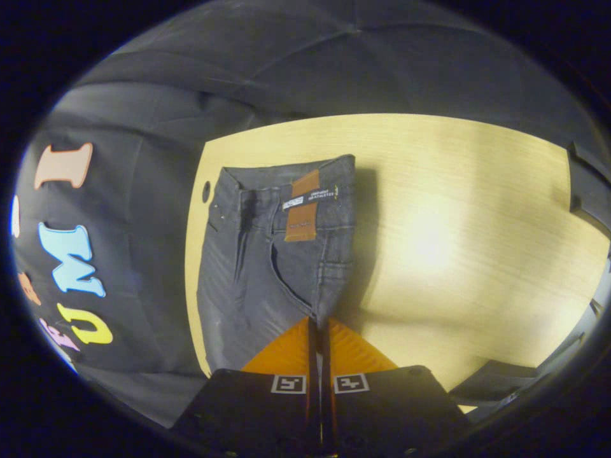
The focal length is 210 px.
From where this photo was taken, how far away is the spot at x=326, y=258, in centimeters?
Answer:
15.2 cm
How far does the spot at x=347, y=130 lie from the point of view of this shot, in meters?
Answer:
0.184 m
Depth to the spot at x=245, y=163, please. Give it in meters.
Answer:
0.318 m
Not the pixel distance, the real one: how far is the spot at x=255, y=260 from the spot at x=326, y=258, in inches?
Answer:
4.4 in
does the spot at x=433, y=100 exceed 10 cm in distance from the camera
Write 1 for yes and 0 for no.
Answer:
1
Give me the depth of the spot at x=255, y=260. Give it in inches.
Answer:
9.2 in
